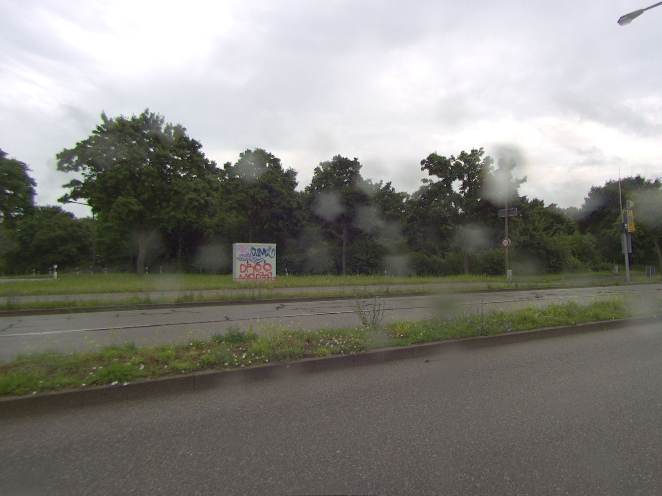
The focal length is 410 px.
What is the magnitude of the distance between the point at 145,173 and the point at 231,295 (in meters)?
23.8

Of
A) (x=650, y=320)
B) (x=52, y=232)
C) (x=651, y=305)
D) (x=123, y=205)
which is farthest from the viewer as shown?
(x=52, y=232)

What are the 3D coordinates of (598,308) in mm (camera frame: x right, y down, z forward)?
(5980, 1291, 8990)

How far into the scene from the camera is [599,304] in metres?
9.66

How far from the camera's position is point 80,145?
32813mm

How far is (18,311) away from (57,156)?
27893 mm

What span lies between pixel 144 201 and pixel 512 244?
119 ft

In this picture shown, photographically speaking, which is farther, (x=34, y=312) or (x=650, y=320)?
(x=34, y=312)

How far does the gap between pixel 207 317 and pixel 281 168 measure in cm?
4137

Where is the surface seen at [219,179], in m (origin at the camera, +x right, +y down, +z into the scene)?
(-11.75, -6.90, 43.07)

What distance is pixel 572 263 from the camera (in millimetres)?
45479

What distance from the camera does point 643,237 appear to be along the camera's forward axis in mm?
50191

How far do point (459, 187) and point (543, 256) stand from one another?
13.7 m

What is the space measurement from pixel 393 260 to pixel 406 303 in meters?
28.4

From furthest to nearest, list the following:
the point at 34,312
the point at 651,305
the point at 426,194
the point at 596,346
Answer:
the point at 426,194, the point at 34,312, the point at 651,305, the point at 596,346

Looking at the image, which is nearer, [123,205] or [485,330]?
[485,330]

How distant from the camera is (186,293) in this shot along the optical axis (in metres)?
13.5

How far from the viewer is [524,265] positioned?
4316cm

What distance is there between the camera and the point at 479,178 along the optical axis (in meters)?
35.5

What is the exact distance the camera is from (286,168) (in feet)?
158

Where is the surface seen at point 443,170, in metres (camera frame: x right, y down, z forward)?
(10.38, -6.90, 37.44)

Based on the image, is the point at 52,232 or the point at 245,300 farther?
the point at 52,232

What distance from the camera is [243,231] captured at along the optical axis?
5144 centimetres
